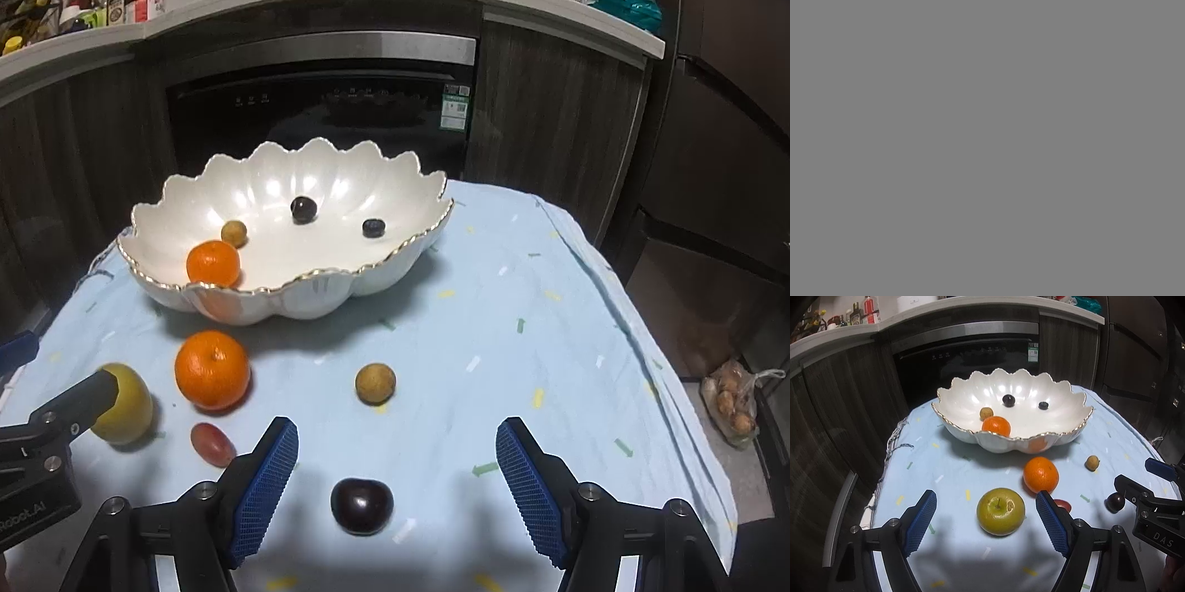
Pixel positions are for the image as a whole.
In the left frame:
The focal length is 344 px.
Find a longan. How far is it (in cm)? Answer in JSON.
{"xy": [374, 385], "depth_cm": 18.3}
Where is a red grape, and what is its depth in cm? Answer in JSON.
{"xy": [212, 442], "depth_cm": 15.1}
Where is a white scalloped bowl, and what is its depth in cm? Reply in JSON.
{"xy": [393, 272], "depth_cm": 20.6}
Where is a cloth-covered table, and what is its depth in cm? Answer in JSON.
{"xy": [559, 368], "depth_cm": 21.0}
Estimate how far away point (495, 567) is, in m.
0.12
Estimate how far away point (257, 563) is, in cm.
12.0
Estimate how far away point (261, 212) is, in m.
0.33
